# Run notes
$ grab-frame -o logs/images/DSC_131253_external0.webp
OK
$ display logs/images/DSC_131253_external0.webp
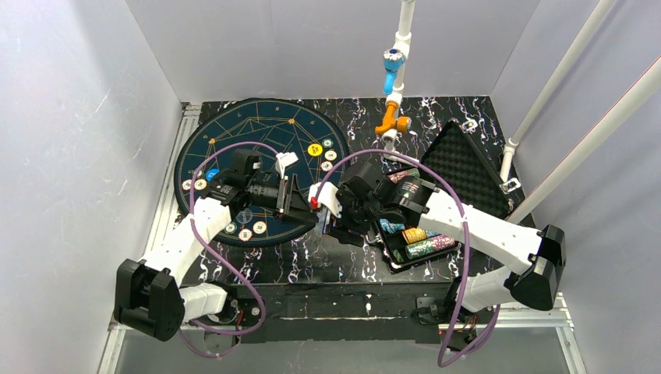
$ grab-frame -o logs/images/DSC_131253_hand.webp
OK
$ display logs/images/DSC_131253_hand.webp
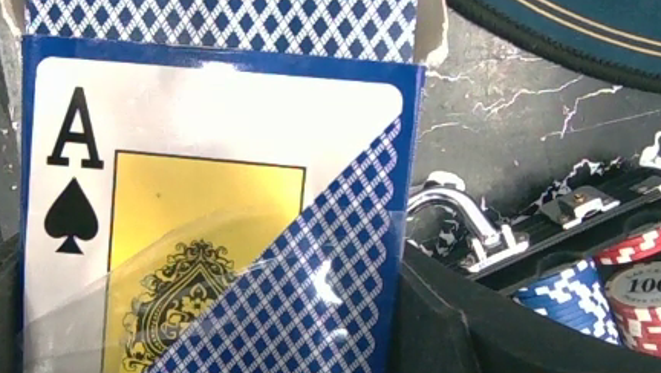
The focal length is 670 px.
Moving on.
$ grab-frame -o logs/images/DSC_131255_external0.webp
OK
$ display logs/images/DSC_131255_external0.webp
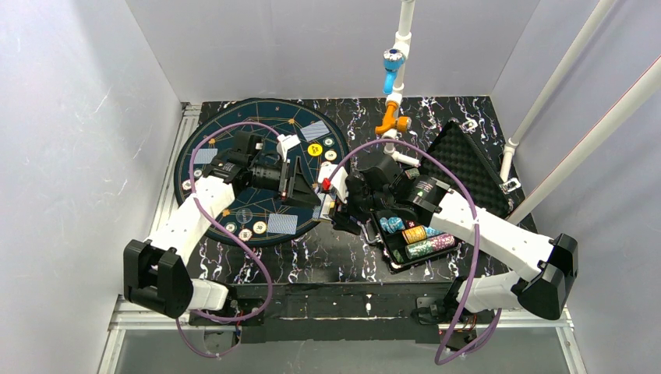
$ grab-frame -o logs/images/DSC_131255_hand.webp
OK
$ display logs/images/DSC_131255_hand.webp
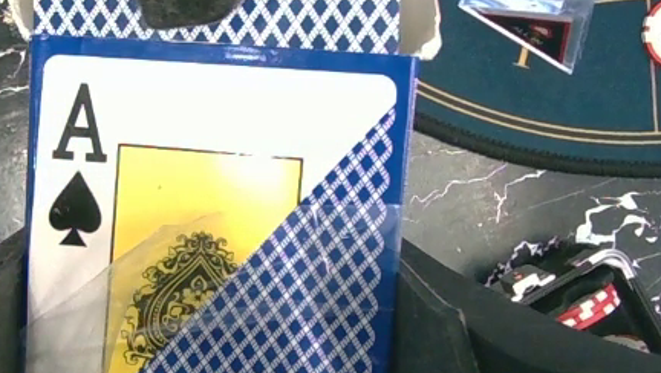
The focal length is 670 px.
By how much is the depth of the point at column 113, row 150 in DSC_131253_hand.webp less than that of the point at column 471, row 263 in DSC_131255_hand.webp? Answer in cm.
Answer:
27.3 cm
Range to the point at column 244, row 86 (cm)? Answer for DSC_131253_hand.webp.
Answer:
10.5 cm
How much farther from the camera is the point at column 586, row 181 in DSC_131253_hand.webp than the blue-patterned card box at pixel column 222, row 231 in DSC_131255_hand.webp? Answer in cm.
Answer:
25.6 cm
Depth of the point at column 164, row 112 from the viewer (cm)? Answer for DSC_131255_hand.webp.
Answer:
10.7 cm
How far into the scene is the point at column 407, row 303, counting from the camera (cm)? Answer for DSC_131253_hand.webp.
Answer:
10.6 cm
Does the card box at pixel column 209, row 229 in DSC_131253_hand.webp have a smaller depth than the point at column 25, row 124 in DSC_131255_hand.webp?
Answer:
yep
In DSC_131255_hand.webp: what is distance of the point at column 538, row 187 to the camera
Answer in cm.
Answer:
38.2 cm
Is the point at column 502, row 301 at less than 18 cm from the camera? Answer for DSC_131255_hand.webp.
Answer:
yep
